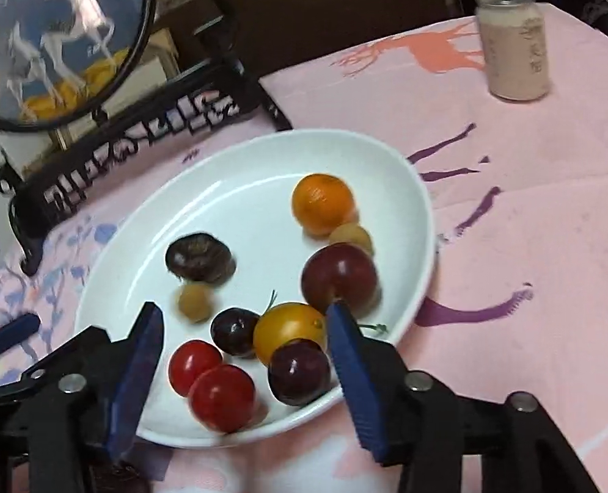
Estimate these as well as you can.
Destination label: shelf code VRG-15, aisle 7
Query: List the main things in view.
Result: A white plate of small round fruits, a black gripper, a patterned pink tablecloth, a small jar and a black ornamental stand are in view.
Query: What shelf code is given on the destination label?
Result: Shelf code VRG-15
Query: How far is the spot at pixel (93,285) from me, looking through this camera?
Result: About 26.4 centimeters.
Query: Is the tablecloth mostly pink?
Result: Yes, mostly pink
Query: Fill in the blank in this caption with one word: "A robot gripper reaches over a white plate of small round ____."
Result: Fruit
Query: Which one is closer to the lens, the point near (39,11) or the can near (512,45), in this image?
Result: The can.
